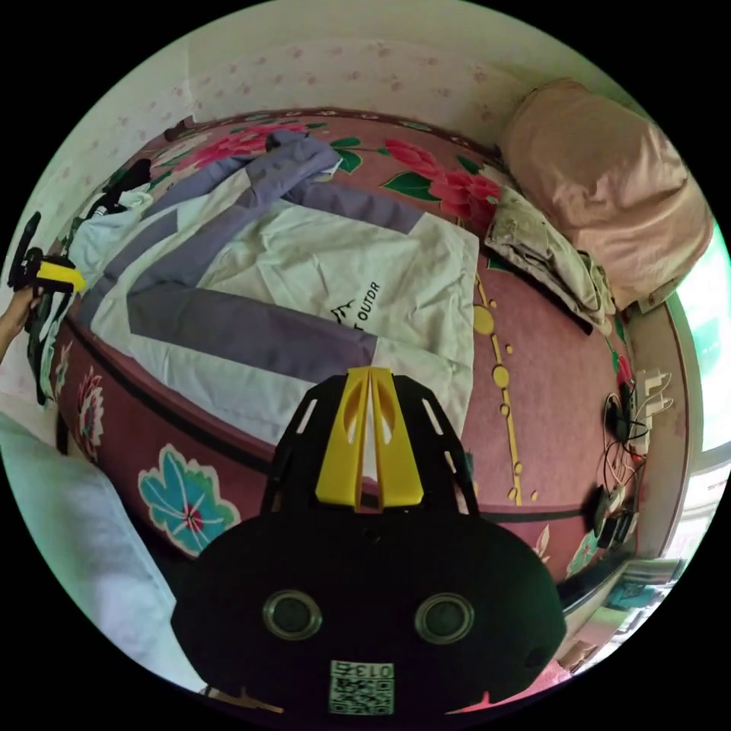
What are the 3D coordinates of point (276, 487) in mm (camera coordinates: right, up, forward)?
(-30, -39, 61)

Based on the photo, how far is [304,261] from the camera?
0.849 ft

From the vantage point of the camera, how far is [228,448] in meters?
0.202

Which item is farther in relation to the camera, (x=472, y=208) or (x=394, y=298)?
(x=472, y=208)

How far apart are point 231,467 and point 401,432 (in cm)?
22.2

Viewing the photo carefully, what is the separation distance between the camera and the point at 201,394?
197 millimetres

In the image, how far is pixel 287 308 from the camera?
23.0cm

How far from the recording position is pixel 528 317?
1.067 feet

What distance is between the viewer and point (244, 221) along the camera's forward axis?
263mm

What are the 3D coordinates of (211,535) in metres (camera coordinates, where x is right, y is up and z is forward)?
(-0.197, -0.208, 0.175)

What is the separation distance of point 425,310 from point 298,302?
160mm

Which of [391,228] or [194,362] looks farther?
[391,228]

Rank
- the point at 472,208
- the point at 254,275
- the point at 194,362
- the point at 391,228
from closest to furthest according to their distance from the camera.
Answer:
the point at 194,362, the point at 254,275, the point at 391,228, the point at 472,208

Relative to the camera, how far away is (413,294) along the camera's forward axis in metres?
0.270

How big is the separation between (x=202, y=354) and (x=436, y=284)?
0.313 metres

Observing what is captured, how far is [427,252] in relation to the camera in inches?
11.91

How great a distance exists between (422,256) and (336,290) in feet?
0.505

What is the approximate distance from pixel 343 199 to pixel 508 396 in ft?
1.383

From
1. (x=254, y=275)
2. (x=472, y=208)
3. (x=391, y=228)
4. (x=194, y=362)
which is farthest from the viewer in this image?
(x=472, y=208)

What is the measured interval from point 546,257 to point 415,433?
43.9 centimetres

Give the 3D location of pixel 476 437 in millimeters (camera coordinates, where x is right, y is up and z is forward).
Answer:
(141, -87, 249)

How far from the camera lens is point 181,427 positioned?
19.8cm
